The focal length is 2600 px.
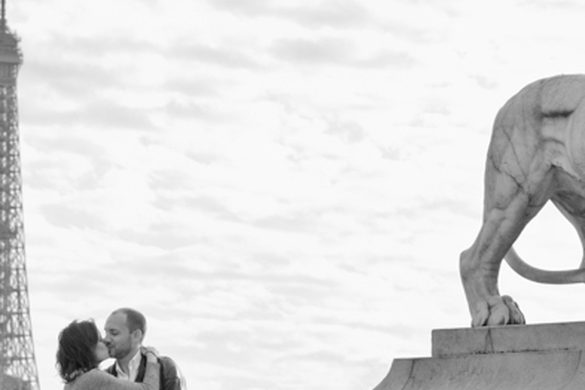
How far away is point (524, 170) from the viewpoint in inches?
506

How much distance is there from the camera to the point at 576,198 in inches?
515

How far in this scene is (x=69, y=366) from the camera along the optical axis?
11.8 m

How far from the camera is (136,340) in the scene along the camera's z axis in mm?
11855

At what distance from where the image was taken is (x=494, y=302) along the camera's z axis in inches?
495

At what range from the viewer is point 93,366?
11.9 meters

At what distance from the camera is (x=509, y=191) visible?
12.9 metres

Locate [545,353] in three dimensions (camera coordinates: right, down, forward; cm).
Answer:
(116, 73, 1190)

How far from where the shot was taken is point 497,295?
12.8 meters

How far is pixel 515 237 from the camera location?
13020mm

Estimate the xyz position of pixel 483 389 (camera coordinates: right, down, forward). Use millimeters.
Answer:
(877, 894, 11931)
